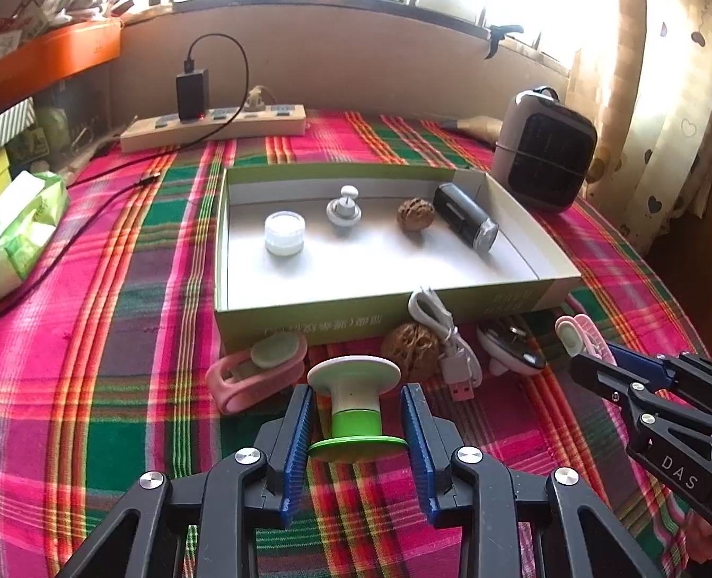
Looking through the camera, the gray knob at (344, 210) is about 23.1 cm away.
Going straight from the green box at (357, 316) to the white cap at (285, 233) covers 8.1 cm.
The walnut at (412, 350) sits 14.2 cm from the camera.
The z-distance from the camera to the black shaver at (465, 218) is 24.5 cm.
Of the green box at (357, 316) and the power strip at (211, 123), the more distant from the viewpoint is the power strip.
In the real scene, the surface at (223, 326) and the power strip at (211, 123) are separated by 32.5 cm, point to point.
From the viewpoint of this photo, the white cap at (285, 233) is 20.2 cm away.
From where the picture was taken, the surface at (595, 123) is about 39.9 cm away.
